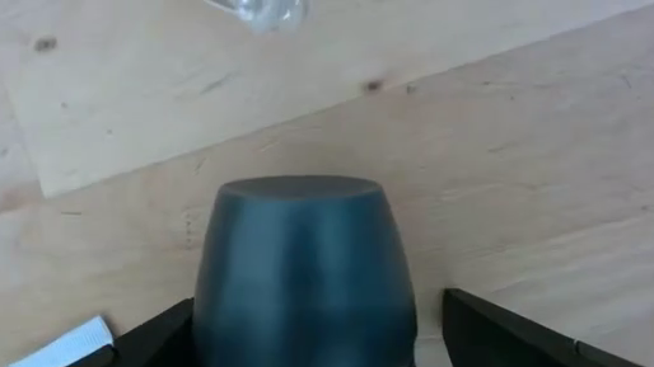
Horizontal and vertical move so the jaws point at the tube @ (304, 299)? Move 0.7 cm to the left and 1.9 cm up.
